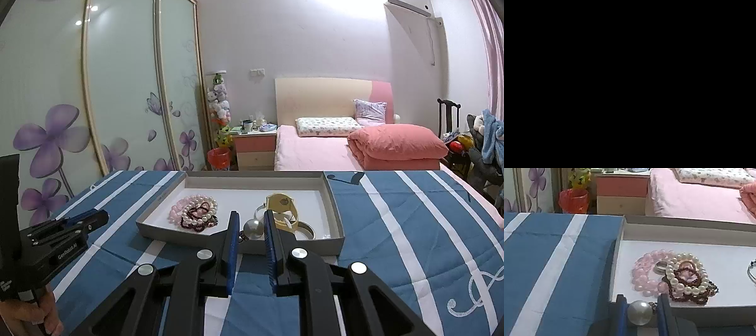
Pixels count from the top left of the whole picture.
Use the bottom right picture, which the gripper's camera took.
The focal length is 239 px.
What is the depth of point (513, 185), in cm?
133.6
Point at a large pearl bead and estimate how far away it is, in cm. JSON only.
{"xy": [640, 312], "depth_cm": 11.8}
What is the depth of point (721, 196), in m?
1.600
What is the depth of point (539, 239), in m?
0.376
